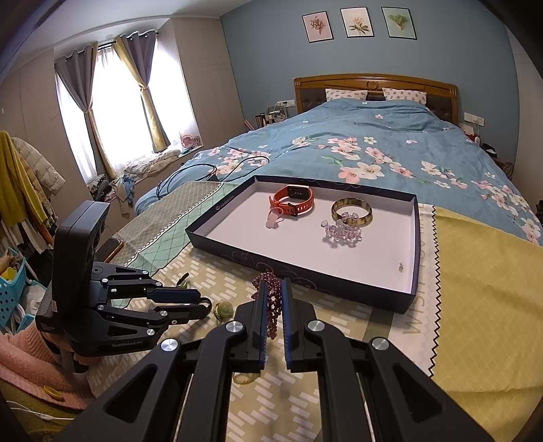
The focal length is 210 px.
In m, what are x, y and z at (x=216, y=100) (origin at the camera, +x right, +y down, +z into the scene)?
(-0.729, -1.735, 2.211)

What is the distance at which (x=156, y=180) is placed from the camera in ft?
6.30

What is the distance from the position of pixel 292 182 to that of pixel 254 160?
61.5 centimetres

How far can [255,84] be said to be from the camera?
223.0cm

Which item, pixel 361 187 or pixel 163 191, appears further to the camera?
pixel 163 191

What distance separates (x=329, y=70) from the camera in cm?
167.6

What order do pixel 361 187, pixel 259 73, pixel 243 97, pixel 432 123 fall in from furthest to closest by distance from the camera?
pixel 243 97 → pixel 259 73 → pixel 432 123 → pixel 361 187

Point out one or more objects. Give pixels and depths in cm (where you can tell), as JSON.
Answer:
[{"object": "black cable", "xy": [204, 170]}, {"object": "purple beaded bracelet", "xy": [272, 302]}, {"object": "dark blue tray", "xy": [412, 244], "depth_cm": 21.7}]

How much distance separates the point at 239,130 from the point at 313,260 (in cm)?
292.4

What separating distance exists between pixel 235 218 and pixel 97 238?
227mm

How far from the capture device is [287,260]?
9.72 inches

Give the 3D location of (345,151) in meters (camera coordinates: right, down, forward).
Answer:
(0.248, -0.287, 0.643)

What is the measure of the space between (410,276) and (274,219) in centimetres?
20.0

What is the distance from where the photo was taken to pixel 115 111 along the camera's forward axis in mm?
1538

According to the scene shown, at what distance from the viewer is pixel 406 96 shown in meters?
1.25

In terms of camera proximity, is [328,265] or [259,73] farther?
[259,73]

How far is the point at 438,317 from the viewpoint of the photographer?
5.63 inches

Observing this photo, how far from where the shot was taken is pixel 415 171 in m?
0.57
